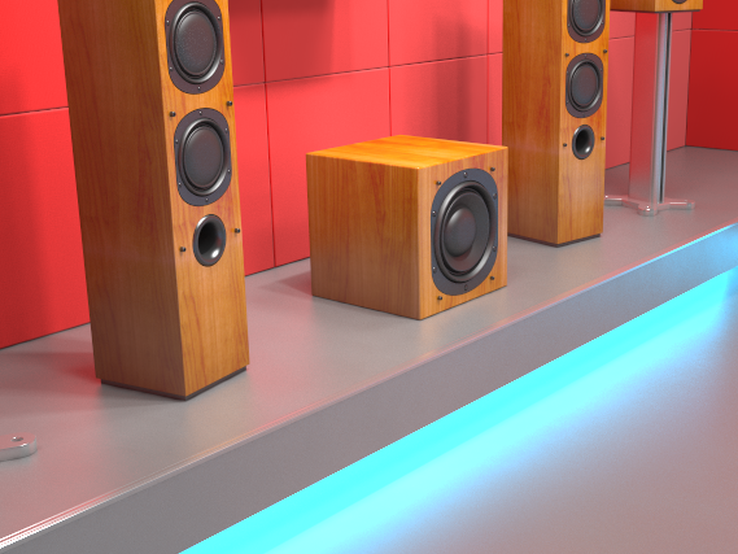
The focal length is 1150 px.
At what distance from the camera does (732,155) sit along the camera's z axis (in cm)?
473

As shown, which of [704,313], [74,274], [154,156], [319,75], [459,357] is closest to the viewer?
[154,156]

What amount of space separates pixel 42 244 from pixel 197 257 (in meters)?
0.56

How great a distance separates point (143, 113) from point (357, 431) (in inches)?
28.8

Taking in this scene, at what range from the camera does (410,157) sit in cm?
271

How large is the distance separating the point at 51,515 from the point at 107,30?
33.9 inches

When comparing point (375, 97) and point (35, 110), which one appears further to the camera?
point (375, 97)

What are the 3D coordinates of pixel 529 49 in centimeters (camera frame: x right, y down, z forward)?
(46, -64, 324)

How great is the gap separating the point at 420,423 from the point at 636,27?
6.04 ft

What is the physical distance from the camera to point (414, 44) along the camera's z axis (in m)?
3.46

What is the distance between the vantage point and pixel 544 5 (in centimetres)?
317

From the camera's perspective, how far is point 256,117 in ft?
9.93

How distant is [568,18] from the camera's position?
10.3ft

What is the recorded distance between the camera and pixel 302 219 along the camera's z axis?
10.6 feet

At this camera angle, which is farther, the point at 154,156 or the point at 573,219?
the point at 573,219

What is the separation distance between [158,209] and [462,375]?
2.57 feet

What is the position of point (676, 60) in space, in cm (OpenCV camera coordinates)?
(129, -91, 477)

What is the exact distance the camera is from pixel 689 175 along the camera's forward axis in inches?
170

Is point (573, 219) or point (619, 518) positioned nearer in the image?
point (619, 518)

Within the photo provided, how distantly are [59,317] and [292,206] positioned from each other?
2.51ft

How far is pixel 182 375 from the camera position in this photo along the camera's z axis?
2220 millimetres

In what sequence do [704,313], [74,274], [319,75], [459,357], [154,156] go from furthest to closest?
[704,313], [319,75], [74,274], [459,357], [154,156]

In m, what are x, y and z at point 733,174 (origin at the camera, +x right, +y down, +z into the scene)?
(1.39, -0.39, 4.32)
